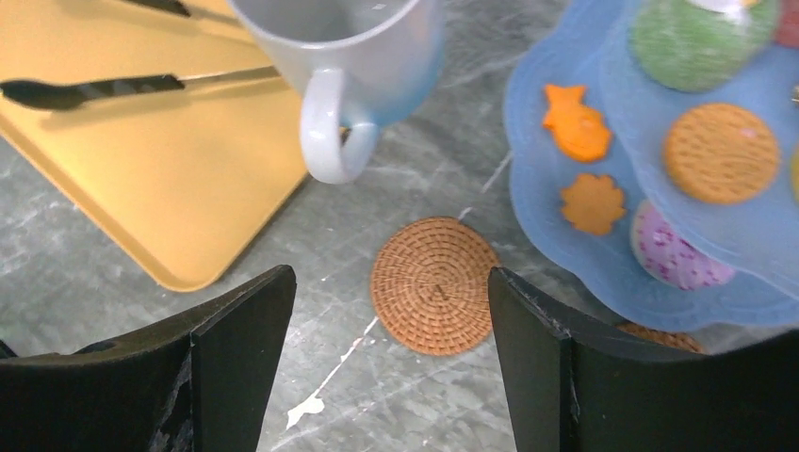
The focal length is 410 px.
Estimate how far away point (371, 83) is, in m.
0.16
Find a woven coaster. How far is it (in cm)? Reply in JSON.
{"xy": [434, 312], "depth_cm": 29.7}
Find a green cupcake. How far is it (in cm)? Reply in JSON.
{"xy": [701, 32], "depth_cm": 17.4}
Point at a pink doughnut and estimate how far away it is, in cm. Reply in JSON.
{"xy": [674, 255], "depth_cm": 25.7}
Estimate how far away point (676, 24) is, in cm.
17.8
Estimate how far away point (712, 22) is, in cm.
17.1
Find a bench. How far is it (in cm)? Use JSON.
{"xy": [396, 188], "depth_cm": 31.0}
